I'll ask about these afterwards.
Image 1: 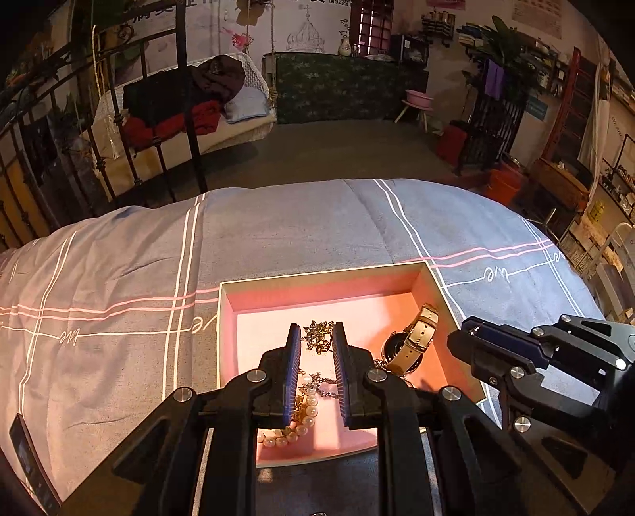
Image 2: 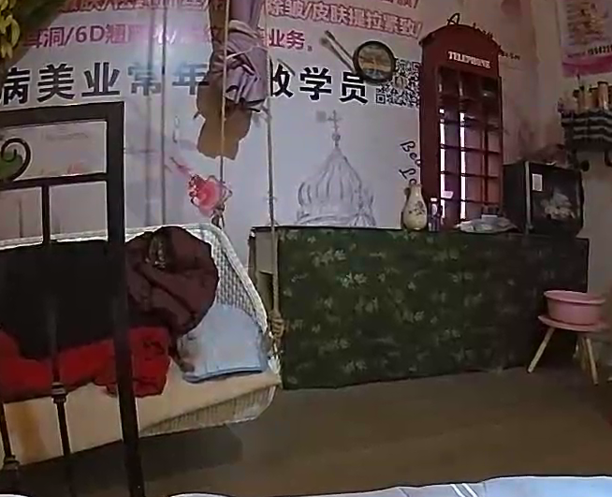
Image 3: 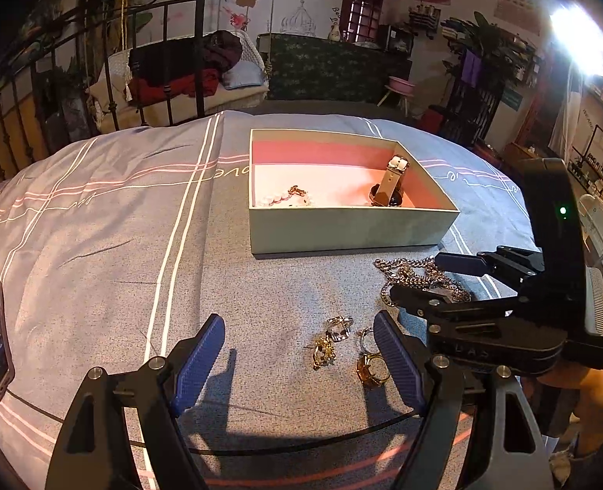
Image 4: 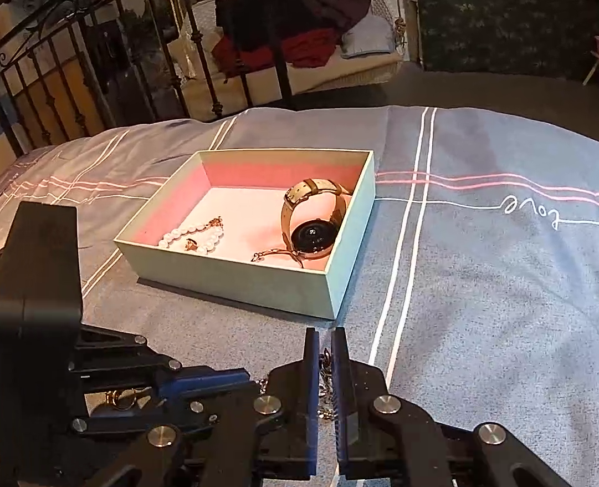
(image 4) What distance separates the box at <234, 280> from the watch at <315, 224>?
0.3 feet

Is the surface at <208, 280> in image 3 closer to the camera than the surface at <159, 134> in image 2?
Yes

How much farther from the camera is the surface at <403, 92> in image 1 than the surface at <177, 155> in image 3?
6.0 feet

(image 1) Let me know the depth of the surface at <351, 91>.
6.5 feet

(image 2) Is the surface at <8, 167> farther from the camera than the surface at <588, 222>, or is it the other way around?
The surface at <588, 222>

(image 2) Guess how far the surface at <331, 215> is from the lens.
10.0 feet

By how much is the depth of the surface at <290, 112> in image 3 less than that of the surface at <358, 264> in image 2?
2.6 feet

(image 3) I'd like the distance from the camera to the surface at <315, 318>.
0.5 feet

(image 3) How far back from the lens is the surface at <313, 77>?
6.7 feet

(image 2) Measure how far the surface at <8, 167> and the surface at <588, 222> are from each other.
10.4 feet

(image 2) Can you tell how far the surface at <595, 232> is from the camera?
10.4 feet

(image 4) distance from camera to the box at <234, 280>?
0.8 feet

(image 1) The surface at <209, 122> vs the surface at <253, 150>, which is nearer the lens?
The surface at <209, 122>

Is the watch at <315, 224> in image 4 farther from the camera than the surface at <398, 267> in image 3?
Yes

